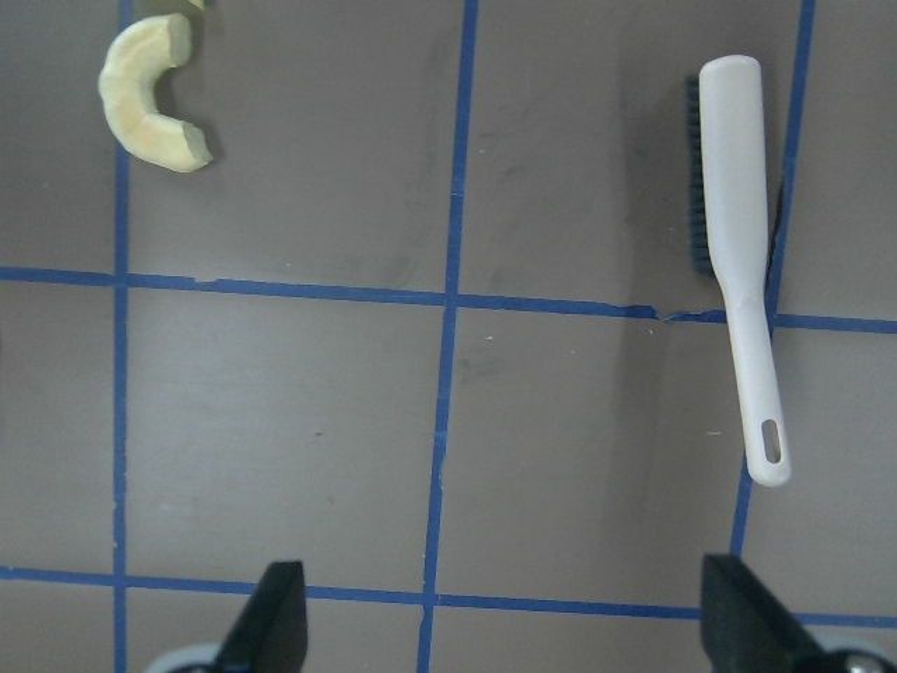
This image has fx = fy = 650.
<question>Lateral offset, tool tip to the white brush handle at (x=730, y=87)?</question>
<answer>The sideways correction needed to align the end effector with the white brush handle at (x=730, y=87) is 16.7cm to the right.</answer>
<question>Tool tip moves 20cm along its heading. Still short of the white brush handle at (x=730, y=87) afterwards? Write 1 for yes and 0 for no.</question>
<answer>1</answer>
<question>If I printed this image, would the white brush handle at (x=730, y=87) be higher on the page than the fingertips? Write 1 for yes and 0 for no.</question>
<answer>1.</answer>
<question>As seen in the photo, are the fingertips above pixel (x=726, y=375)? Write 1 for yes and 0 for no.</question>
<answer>0.</answer>
